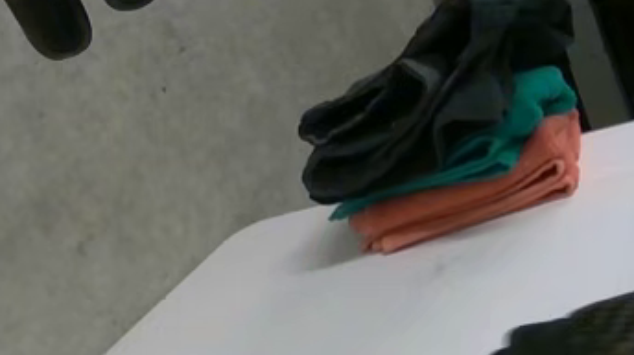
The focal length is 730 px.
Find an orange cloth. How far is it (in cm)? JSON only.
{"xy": [546, 173], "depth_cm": 62.0}
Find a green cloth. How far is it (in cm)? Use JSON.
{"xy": [487, 155], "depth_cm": 60.7}
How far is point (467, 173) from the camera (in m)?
0.62
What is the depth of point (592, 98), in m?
1.67
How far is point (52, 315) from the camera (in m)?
0.73
